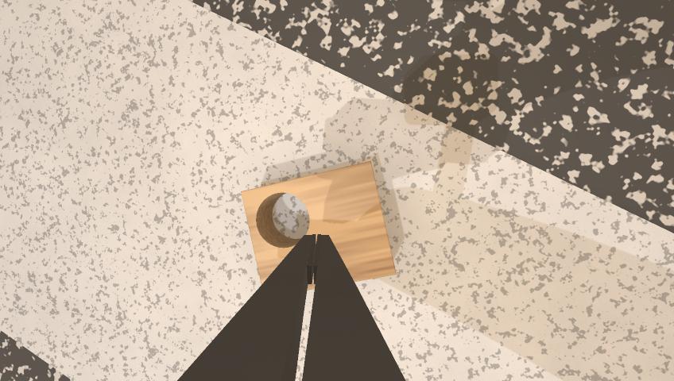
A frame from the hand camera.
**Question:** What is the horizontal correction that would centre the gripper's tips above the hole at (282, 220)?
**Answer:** 1.1 inches

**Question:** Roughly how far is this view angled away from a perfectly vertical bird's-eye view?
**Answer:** 7 degrees

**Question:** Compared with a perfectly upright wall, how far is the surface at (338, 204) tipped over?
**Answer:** 90 degrees

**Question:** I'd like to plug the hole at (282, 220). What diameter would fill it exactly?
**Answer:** 1.4 inches

